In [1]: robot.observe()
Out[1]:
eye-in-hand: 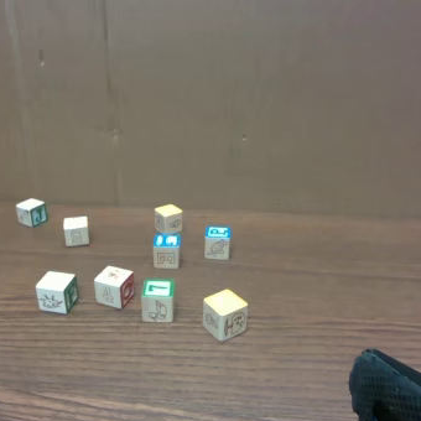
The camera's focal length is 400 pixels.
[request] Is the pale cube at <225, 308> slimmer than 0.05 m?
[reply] Yes.
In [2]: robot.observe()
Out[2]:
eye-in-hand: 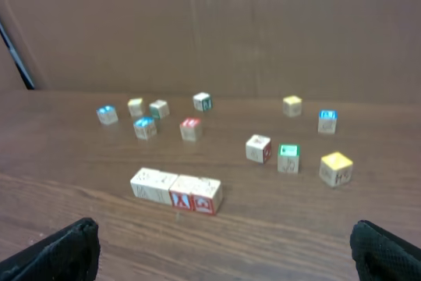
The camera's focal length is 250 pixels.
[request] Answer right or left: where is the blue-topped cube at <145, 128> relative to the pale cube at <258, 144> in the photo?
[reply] Left.
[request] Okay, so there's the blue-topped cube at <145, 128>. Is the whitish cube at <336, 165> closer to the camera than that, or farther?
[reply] Closer.
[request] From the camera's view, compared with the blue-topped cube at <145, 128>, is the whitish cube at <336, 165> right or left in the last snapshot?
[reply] Right.
